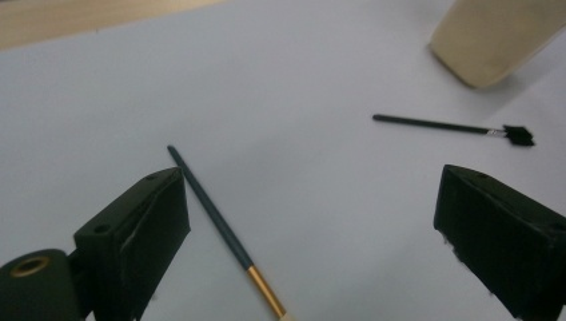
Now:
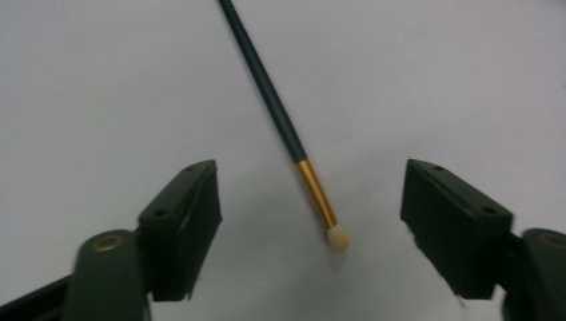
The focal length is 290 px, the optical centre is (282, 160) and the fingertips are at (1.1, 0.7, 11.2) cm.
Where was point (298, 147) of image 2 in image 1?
[246, 258]
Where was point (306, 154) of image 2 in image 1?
[253, 262]
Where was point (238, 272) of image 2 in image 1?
out of view
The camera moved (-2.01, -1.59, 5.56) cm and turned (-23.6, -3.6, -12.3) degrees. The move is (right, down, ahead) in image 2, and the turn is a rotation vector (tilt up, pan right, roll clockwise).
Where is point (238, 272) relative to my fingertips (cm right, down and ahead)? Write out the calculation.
In image 1: out of view, so can't triangulate
Depth ~ 14.4 cm
Right of the camera = (x - centre x) * depth / focal length = (238 - 282) * 14.4 / 290 = -2.2 cm
Down from the camera = (y - centre y) * depth / focal length = (272 - 160) * 14.4 / 290 = 5.6 cm
From the fingertips = (right, down, depth) - fingertips = (-2.2, 5.6, 14.4) - (1.1, 0.7, 11.2) = (-3.3, 4.9, 3.2) cm
Would closing now pinch that exact spot? no
